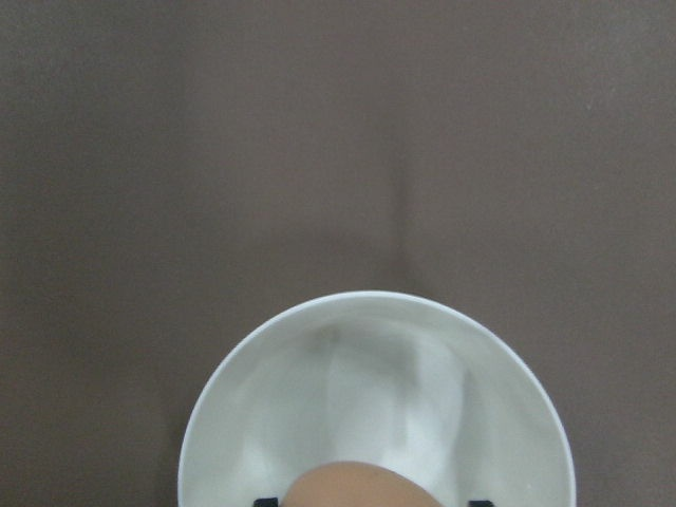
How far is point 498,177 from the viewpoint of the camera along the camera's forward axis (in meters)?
0.200

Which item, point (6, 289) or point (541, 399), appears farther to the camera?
point (6, 289)

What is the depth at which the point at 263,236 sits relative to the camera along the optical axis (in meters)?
0.202

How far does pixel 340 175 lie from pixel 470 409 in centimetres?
10.5

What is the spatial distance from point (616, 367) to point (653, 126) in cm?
9.8

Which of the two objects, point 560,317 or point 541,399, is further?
point 560,317

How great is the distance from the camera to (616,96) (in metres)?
0.199

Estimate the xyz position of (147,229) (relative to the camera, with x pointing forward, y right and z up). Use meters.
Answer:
(0.204, -0.079, 0.011)

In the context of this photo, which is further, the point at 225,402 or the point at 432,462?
the point at 432,462

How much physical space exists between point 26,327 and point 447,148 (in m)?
0.190

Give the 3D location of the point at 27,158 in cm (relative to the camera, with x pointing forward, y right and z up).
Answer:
(20.8, -13.2, 4.1)

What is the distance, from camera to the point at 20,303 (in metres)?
0.205

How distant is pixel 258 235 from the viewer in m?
0.202

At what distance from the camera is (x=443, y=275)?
199 mm

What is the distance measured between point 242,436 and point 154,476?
0.043 metres

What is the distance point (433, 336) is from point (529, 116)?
0.321 ft

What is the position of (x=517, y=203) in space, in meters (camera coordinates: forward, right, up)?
(0.199, 0.072, 0.021)

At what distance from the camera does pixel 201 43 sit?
20.7cm

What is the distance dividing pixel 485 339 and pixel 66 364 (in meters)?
0.167

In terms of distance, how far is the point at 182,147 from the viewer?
20.5 cm

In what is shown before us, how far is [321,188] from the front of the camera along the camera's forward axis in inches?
7.96
